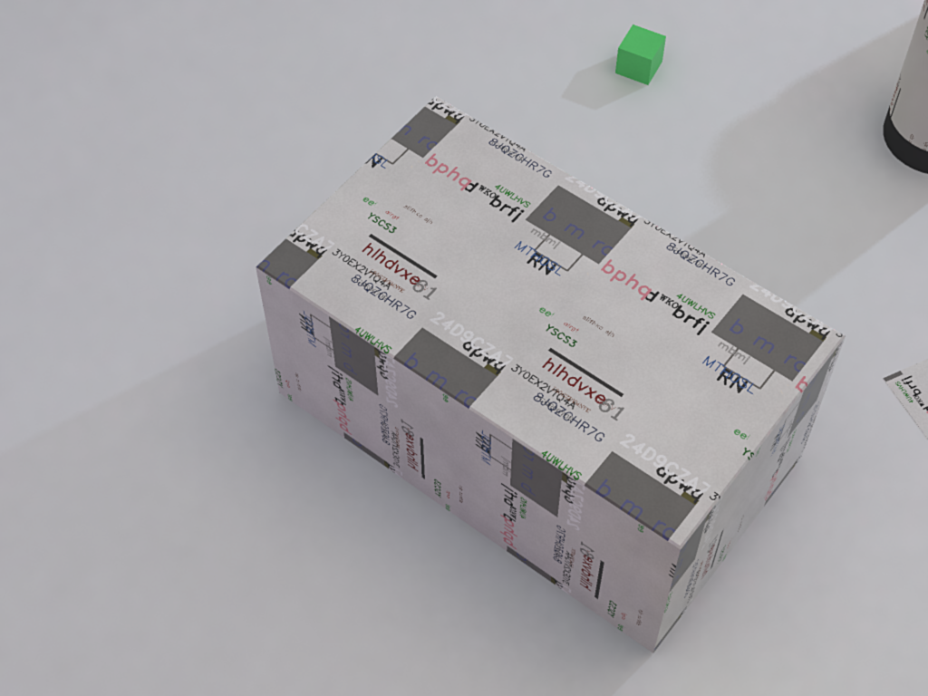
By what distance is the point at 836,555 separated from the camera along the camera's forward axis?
633 mm

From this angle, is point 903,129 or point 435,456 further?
point 903,129

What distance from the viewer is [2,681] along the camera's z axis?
604 millimetres

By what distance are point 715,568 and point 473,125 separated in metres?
0.203

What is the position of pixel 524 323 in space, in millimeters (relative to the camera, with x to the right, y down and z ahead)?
(22, -9, 582)

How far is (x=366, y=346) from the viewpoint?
583 millimetres

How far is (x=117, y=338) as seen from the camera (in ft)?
2.265

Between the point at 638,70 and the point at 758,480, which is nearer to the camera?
the point at 758,480

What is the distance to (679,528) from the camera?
21.09 inches

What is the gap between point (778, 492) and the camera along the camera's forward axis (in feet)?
2.127

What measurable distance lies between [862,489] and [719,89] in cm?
22.6

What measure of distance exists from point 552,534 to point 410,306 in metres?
0.101

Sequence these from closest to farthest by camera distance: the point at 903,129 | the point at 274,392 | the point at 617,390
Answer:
the point at 617,390 → the point at 274,392 → the point at 903,129

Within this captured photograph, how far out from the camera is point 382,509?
2.113ft

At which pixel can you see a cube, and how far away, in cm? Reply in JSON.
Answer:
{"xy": [640, 54], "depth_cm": 75.9}

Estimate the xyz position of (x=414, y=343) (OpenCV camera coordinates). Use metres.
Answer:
(-0.018, -0.002, 0.577)

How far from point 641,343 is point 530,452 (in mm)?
61

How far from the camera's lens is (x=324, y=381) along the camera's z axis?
0.633m
